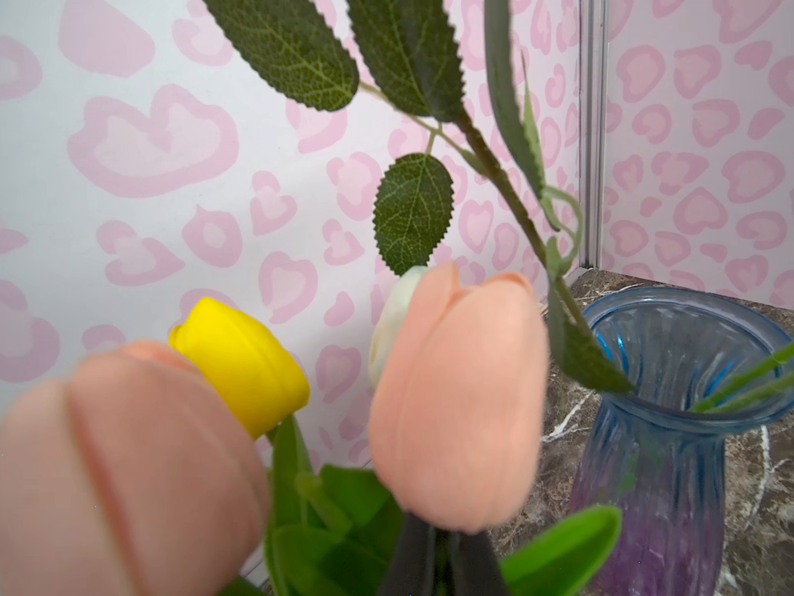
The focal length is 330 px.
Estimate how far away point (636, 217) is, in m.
0.628
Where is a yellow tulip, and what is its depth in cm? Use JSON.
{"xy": [235, 350], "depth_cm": 9.3}
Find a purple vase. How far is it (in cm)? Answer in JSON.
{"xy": [682, 338], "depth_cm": 20.3}
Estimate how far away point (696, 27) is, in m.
0.457
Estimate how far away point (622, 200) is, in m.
0.632
